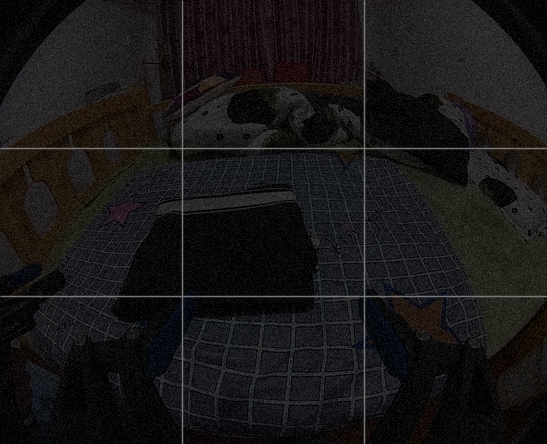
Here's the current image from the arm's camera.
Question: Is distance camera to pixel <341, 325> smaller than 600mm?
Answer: Yes.

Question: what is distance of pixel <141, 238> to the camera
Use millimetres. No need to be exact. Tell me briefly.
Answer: Close to 424mm.

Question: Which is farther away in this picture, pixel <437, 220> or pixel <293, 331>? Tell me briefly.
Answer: That's pixel <437, 220>.

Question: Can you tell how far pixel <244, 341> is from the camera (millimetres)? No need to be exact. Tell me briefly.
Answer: About 254mm.

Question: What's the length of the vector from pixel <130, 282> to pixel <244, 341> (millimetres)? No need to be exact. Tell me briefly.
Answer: That's roughly 219mm.

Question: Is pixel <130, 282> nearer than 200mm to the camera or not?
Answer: No.

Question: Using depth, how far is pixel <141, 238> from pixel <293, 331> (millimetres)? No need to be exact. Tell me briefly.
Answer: I'd say 397mm.

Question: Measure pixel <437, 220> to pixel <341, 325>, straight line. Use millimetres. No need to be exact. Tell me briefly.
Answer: Around 382mm.

